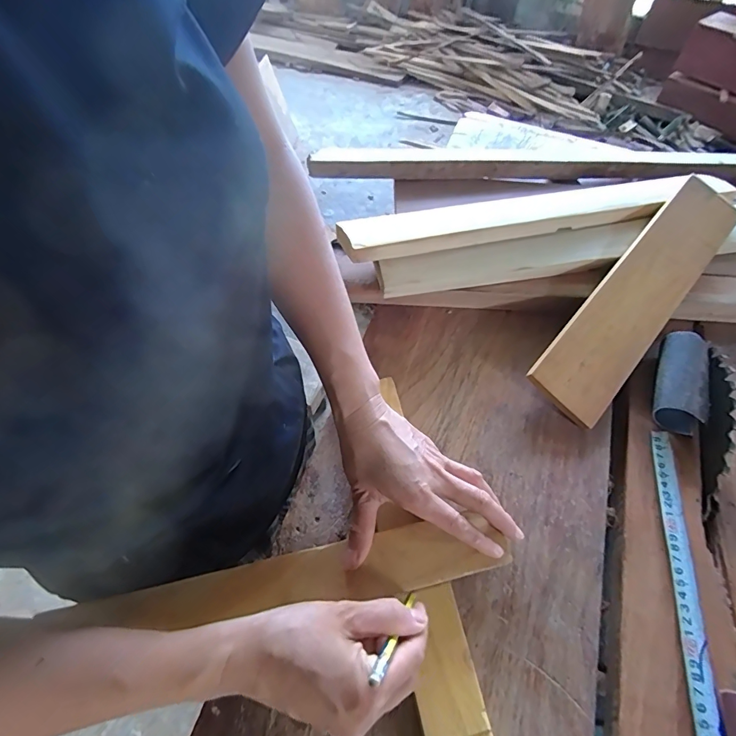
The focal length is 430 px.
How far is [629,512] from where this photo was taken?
0.409 metres

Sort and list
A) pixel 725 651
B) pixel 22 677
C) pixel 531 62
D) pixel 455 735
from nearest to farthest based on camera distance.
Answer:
pixel 22 677
pixel 455 735
pixel 725 651
pixel 531 62

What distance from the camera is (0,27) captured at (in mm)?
122

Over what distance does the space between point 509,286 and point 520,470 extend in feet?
0.720

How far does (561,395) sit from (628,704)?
262 mm

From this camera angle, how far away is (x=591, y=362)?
1.491ft

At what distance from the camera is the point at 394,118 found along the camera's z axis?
230.3 centimetres

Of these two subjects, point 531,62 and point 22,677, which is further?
point 531,62

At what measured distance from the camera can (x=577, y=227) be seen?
52.8cm

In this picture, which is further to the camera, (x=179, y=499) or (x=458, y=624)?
(x=458, y=624)

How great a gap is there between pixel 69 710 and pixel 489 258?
52.0 cm

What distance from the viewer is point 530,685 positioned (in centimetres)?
32.6

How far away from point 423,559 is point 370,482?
7.8 centimetres

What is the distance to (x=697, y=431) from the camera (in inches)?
17.38

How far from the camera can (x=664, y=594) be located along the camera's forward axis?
14.55 inches

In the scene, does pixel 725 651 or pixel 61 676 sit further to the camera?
pixel 725 651

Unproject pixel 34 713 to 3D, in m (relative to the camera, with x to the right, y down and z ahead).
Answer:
(-0.179, 0.186, 0.221)

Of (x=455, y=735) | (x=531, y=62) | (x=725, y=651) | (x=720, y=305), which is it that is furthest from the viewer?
(x=531, y=62)

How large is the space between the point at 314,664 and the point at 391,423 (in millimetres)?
176

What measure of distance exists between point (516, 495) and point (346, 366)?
0.214 meters

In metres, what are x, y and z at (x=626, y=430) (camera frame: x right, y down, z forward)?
(0.277, 0.068, 0.459)

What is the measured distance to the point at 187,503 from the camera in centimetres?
29.8

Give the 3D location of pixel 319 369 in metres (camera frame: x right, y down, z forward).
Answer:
(-0.040, 0.002, 0.354)
